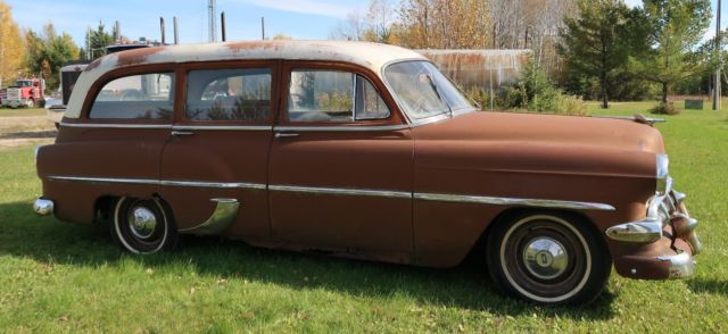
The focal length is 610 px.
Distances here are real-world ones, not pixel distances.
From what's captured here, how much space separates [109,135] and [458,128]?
3079mm

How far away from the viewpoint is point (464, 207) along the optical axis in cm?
411

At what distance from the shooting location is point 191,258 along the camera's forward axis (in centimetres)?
509

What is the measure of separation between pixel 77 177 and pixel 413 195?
122 inches

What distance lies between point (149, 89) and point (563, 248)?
12.0 ft

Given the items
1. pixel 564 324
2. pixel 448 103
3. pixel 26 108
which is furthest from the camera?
pixel 26 108

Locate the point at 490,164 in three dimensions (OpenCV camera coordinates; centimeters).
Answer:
(83, -2, 402)

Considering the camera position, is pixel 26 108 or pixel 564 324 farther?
pixel 26 108

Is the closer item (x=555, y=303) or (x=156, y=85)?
(x=555, y=303)

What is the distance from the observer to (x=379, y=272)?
188 inches

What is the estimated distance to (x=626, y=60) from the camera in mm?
36531

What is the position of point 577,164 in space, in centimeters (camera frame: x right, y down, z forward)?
(132, -2, 380)

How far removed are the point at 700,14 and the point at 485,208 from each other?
119 ft

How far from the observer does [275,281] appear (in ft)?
15.2

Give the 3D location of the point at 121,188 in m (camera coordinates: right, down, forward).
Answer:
(-2.08, 0.18, 5.25)

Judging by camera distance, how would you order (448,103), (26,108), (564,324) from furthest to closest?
(26,108) → (448,103) → (564,324)

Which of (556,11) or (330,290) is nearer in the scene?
(330,290)

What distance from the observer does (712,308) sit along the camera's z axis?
395 cm

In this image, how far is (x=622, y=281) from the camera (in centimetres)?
440

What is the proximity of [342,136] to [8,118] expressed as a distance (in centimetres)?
3093

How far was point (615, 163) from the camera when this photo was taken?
372 cm

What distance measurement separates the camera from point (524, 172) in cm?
392

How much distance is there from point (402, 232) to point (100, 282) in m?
2.31
